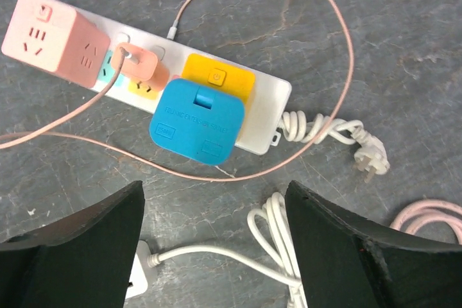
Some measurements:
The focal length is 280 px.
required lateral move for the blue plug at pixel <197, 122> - Left.
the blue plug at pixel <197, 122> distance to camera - 8 inches.
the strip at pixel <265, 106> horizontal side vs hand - Right.
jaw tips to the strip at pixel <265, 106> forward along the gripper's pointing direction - 5 inches.
